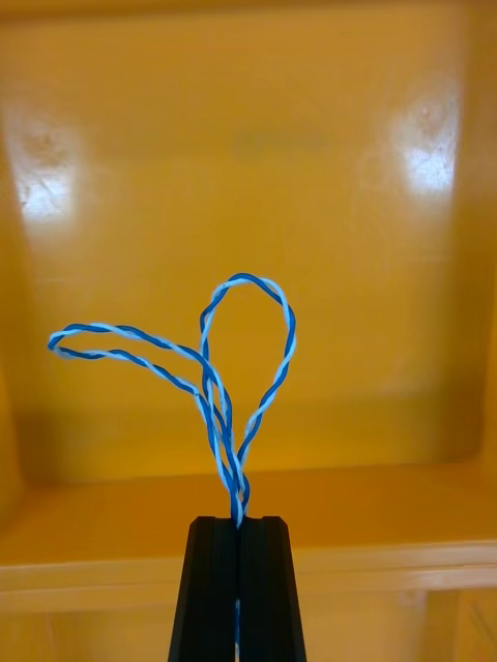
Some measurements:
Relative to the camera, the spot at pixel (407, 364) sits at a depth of 0.254 m.
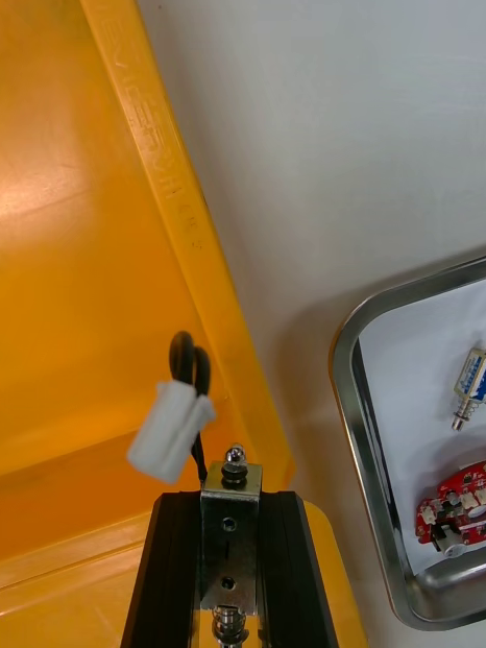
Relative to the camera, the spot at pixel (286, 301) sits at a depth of 0.233 m.
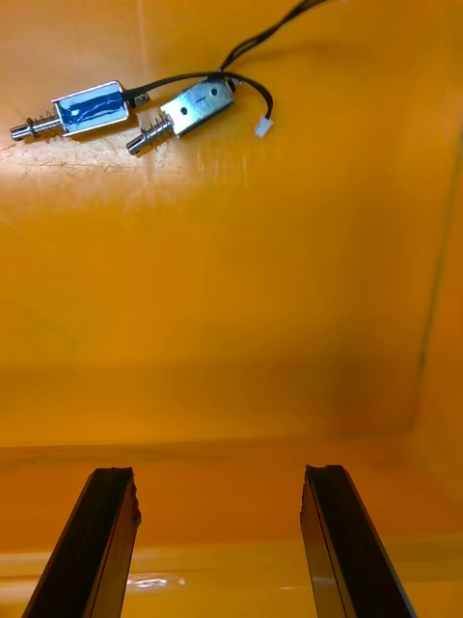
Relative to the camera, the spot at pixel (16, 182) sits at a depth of 0.178 m.
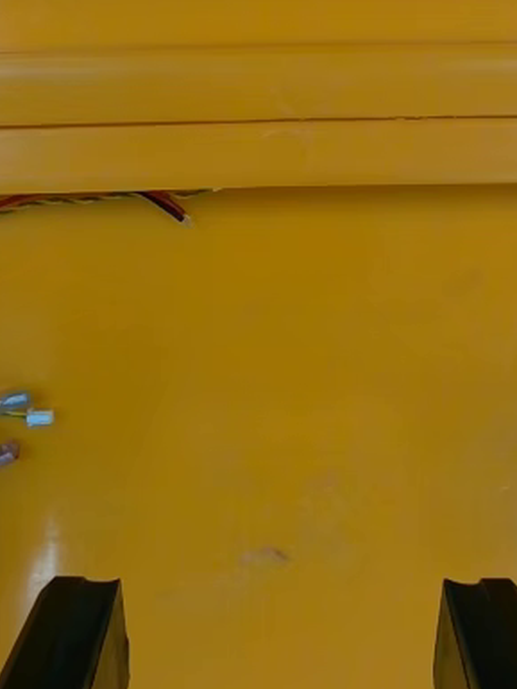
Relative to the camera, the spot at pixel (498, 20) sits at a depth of 0.205 m.
